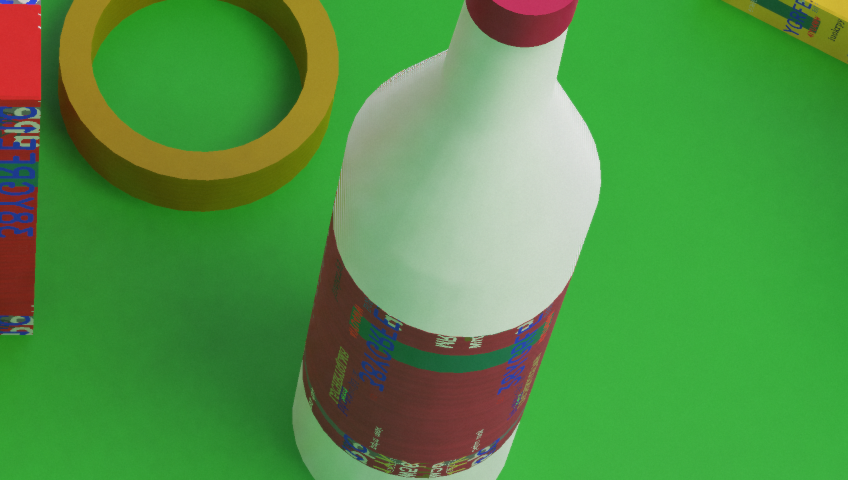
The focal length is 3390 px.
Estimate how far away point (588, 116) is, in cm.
122.2
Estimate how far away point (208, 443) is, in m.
1.148
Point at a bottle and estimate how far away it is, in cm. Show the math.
Position in the image: (447, 255)
Edge pixels: (331, 216), (574, 266)
Size in pixels = √((574 - 331)² + (266 - 216)²) = 248 px
Real size ≈ 7.5 cm
Distance from the camera = focal length · real size / size in pixels = 3390 · 7.5 / 248 = 102.5 cm
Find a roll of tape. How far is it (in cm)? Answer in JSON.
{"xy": [196, 170], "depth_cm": 116.7}
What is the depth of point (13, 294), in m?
1.128
